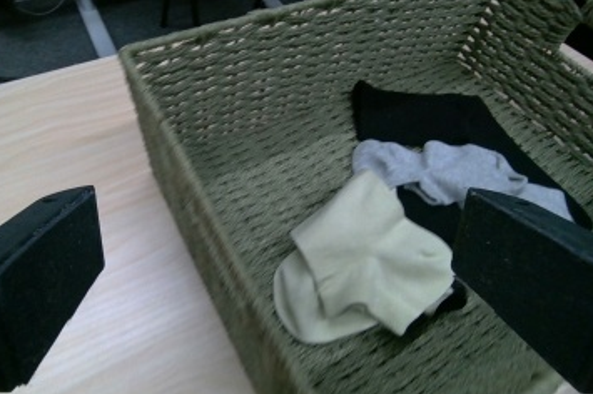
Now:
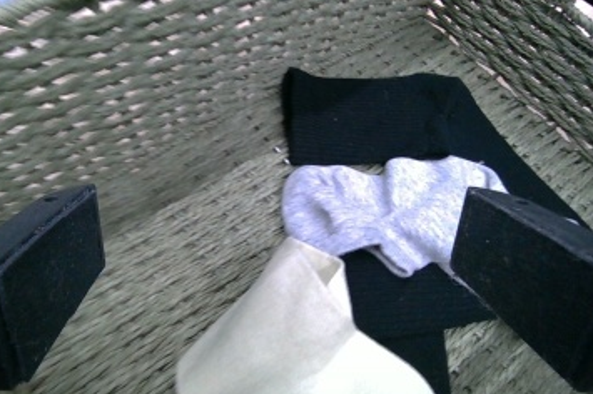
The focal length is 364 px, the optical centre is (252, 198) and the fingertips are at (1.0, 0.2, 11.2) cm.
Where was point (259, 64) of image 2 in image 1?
[342, 74]
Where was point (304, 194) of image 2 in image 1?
[369, 153]
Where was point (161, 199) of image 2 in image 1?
[271, 152]
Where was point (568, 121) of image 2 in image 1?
[561, 130]
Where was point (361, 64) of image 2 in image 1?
[408, 85]
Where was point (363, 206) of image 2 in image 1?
[408, 164]
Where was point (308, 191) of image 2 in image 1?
[371, 151]
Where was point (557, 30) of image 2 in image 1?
[549, 66]
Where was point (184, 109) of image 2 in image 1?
[292, 97]
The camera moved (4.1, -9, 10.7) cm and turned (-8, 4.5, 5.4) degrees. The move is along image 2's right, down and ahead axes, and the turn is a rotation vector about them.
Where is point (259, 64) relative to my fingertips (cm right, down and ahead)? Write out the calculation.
Match in image 1: (342, 74)
Lens distortion: small
Corrected for the turn = (342, 74) rotated by (8, -4.5, -5.4) degrees = (302, 9)
Shift in y = 9 - 64 = -55 px
Pixels from centre = 9 - 198 = -189 px
Depth = (focal length * move down - pixels from centre * move ahead) / shift = (364 * (-9) - (-189) * 10.7) / (-55) = (-3276 - (-2022.3)) / (-55) = -1253.7 / (-55) = 22.8 cm
Right of the camera = (x - centre x) * depth / focal length = (259 - 252) * 22.8 / 364 = 0.4 cm
Down from the camera = (y - centre y) * depth / focal length = (64 - 198) * 22.8 / 364 = -8.4 cm
From the fingertips = (right, down, depth) - fingertips = (0.4, -8.4, 22.8) - (1.0, 0.2, 11.2) = (-0.6, -8.6, 11.6) cm
Between the fingers? no
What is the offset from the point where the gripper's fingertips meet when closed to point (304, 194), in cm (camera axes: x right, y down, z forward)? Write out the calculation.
Match in image 1: (369, 153)
Lens distortion: small
Corrected for the turn = (369, 153) rotated by (8, -4.5, -5.4) degrees = (334, 92)
Shift in y = 92 - 194 = -102 px
Pixels from centre = 92 - 198 = -106 px
Depth = (focal length * move down - pixels from centre * move ahead) / shift = (364 * (-9) - (-106) * 10.7) / (-102) = (-3276 - (-1134.2)) / (-102) = -2141.8 / (-102) = 21.0 cm
Right of the camera = (x - centre x) * depth / focal length = (304 - 252) * 21.0 / 364 = 3.0 cm
Down from the camera = (y - centre y) * depth / focal length = (194 - 198) * 21.0 / 364 = -0.2 cm
From the fingertips = (right, down, depth) - fingertips = (3.0, -0.2, 21.0) - (1.0, 0.2, 11.2) = (2.0, -0.4, 9.8) cm
Between the fingers? no
